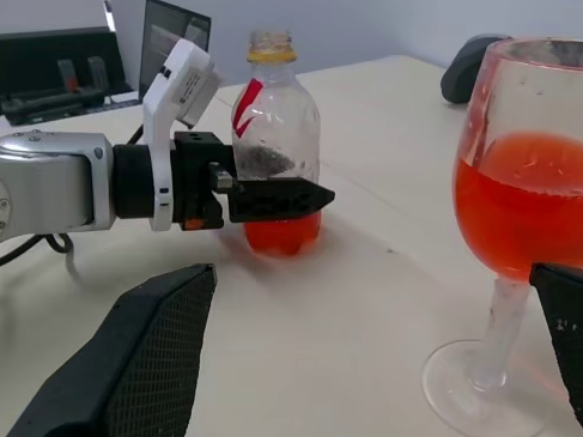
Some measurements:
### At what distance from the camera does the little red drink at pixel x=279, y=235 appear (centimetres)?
roughly 35.6 centimetres

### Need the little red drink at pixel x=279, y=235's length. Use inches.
roughly 2.2 inches

